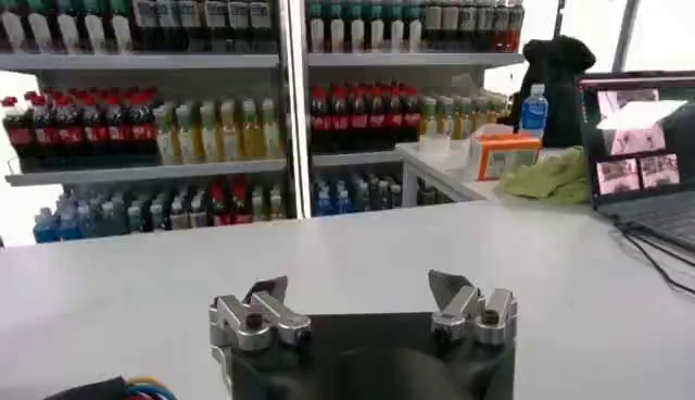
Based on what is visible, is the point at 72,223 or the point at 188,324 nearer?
the point at 188,324

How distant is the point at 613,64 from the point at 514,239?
7.668 ft

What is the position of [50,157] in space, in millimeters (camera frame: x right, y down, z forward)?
(-1006, -165, 1187)

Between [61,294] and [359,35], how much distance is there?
1.188 metres

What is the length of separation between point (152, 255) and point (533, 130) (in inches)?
35.99

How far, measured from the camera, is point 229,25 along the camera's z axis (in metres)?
1.205

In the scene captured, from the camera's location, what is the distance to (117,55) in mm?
1125

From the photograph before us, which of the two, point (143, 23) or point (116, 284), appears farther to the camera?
point (143, 23)

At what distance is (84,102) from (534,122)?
1.406 metres

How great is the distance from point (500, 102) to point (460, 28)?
33.5 cm

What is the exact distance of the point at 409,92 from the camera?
4.589 feet

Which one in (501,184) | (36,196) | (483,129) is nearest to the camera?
(501,184)

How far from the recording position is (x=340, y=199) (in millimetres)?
1409

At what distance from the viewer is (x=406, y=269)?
18.35 inches

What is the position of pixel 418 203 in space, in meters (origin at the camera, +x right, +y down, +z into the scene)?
(0.277, -0.012, 1.496)

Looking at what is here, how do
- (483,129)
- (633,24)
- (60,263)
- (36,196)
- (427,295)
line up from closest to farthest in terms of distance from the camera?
(427,295), (60,263), (483,129), (36,196), (633,24)

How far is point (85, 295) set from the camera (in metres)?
0.414

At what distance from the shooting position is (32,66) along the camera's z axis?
108.4 centimetres

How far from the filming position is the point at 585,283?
0.435 meters

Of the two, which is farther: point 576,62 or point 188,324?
point 576,62

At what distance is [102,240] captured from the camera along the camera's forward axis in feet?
1.784

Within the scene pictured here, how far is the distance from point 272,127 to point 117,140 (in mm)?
513

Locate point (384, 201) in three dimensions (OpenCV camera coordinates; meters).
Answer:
(0.135, -0.020, 1.468)
